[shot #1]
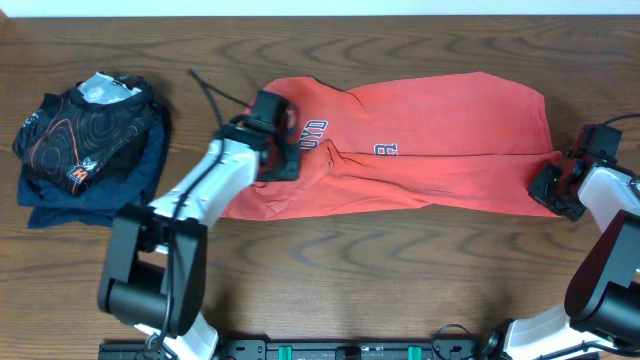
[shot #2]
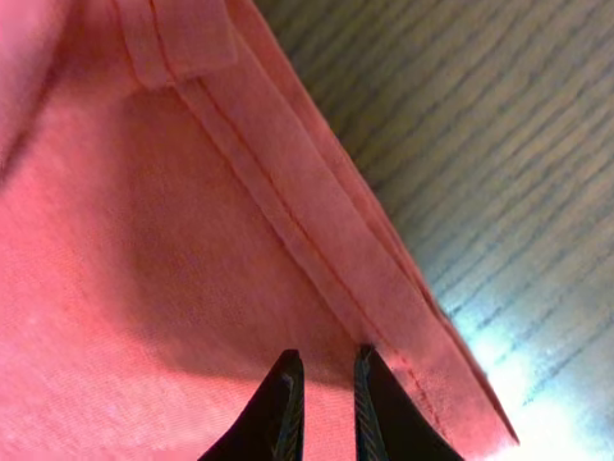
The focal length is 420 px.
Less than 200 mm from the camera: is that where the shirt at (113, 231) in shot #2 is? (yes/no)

yes

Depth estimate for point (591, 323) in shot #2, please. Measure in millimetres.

100 mm or so.

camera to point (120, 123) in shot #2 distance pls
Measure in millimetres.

The camera is 95 mm from point (120, 123) in shot #2.

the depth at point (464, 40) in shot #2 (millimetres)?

88 mm.

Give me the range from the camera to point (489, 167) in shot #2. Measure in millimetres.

The depth is 94 mm.

